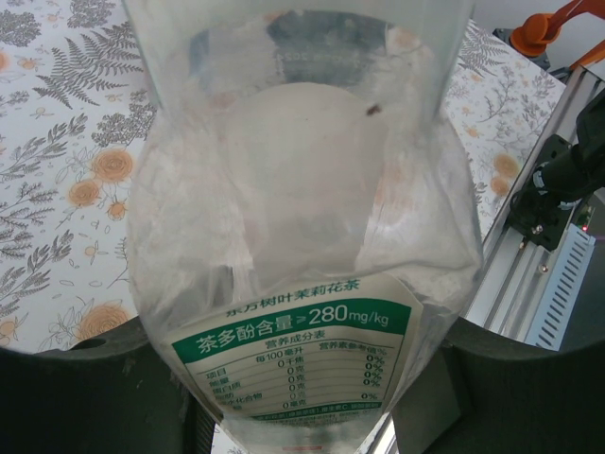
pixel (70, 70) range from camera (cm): 43.1
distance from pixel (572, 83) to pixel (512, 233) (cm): 36.0
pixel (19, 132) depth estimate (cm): 38.7
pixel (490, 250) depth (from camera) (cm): 45.7
